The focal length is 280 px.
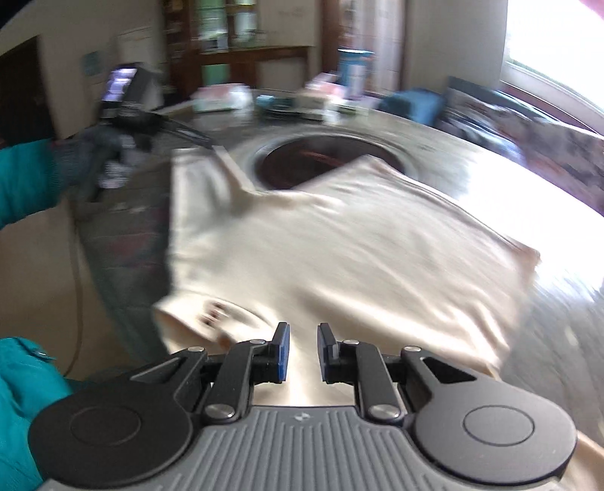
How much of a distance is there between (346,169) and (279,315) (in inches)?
9.77

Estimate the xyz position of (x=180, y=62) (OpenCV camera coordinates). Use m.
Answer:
(-1.904, -3.149, 3.326)

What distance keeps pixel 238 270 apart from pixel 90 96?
4705mm

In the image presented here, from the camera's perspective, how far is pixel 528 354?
0.178m

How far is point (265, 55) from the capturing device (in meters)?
1.797

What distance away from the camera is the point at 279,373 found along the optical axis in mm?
98

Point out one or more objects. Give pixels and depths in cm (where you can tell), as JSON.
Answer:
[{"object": "teal sleeve", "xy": [22, 396]}, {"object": "dark round inset", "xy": [302, 162], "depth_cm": 40.3}, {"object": "round table", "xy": [472, 166], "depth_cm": 42.4}, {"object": "cream shirt", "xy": [339, 257], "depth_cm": 25.2}, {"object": "collar label", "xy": [215, 313], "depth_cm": 20.0}]

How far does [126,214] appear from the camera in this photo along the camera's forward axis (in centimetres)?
32.3

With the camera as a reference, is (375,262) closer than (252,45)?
Yes

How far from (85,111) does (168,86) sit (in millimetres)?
1538

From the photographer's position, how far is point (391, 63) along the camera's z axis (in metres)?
3.396

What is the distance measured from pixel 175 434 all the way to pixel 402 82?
242.8 centimetres

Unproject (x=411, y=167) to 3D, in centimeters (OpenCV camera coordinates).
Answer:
(17.3, -14.7, 39.9)

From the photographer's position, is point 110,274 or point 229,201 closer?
point 110,274

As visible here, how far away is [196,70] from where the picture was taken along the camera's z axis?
3248 mm

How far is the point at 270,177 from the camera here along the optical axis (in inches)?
14.66

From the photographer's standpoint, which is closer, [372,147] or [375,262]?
[375,262]

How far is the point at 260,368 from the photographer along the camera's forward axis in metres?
0.092
